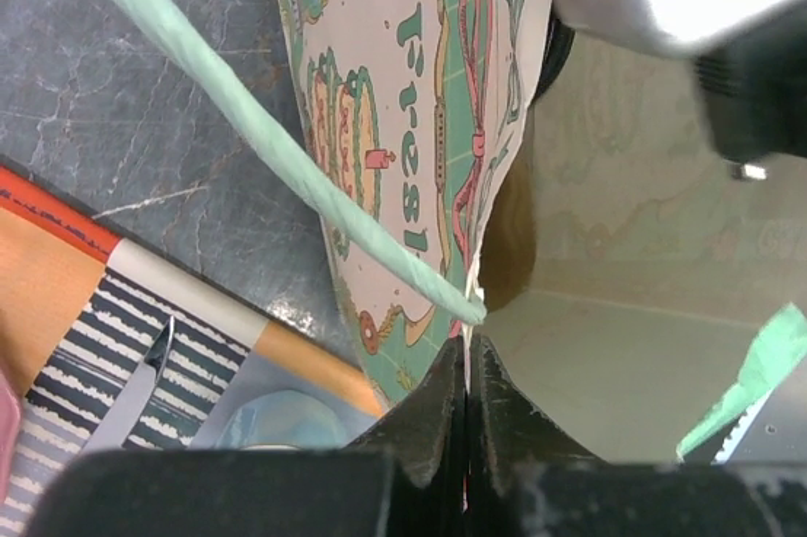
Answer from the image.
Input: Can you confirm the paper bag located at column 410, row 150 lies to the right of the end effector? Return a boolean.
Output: False
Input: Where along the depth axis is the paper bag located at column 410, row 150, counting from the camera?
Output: 0.183 meters
